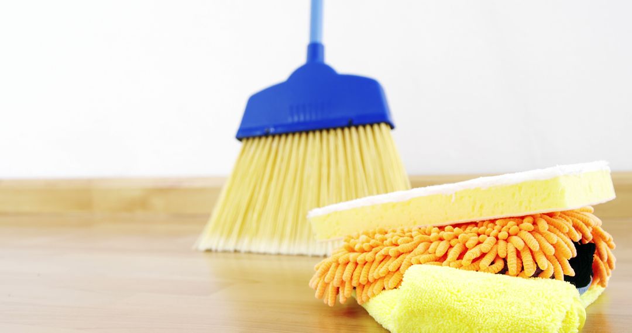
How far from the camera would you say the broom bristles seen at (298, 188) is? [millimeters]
970 mm
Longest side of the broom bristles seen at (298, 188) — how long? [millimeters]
281 mm
